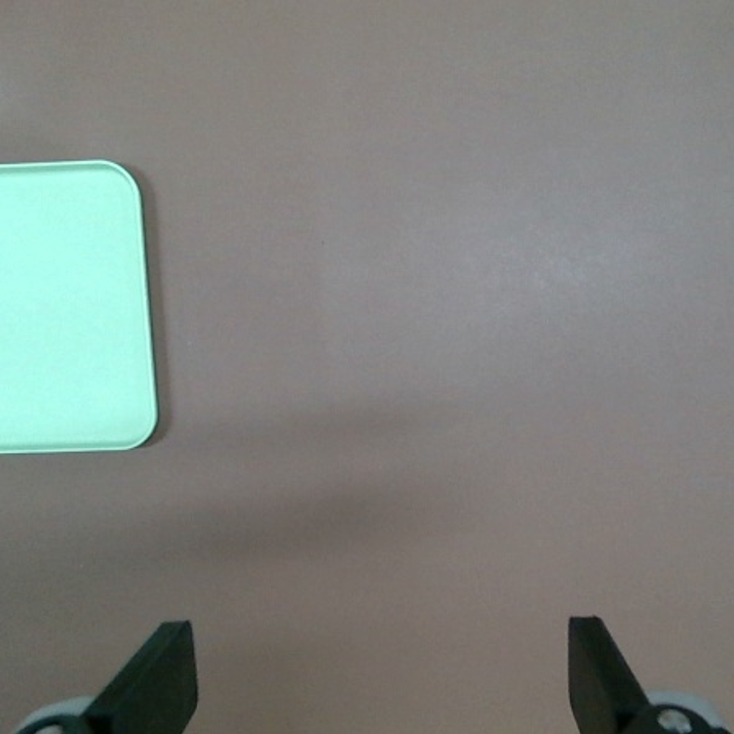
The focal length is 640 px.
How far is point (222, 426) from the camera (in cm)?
60.1
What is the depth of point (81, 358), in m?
0.594
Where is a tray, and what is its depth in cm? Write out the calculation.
Position in the image: (23, 353)
Edge pixels: (17, 165), (26, 450)
Size in the image = √((26 − 17)² + (450 − 165)²) = 285 px
Physical size ≈ 26.6 cm
Depth = focal length × physical size ÷ size in the image = 640 × 26.6 ÷ 285 = 59.7 cm
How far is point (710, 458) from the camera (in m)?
0.593
